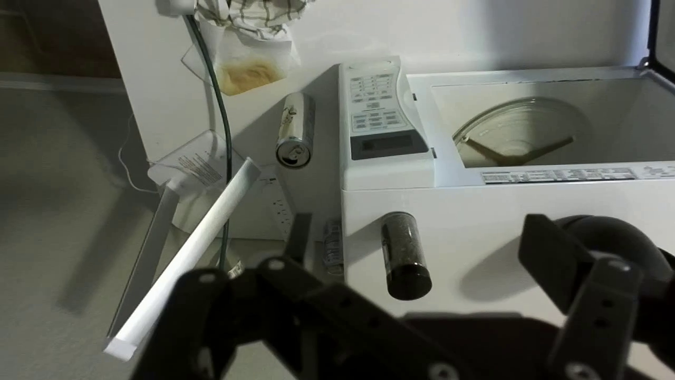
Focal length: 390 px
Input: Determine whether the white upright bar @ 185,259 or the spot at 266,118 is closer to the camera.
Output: white upright bar @ 185,259
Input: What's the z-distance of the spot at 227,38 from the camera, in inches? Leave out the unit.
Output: 23.5
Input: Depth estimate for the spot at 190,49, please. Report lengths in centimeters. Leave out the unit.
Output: 62.1
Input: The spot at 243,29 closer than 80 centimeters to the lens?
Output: Yes
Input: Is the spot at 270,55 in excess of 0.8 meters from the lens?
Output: No
